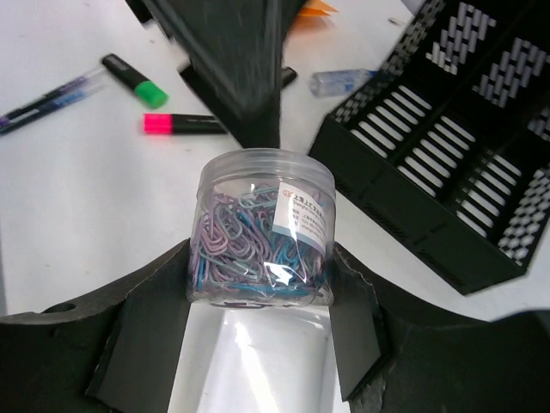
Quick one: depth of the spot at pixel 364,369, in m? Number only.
0.079
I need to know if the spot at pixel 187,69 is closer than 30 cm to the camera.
Yes
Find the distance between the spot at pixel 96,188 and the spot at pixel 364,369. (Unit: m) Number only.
0.364
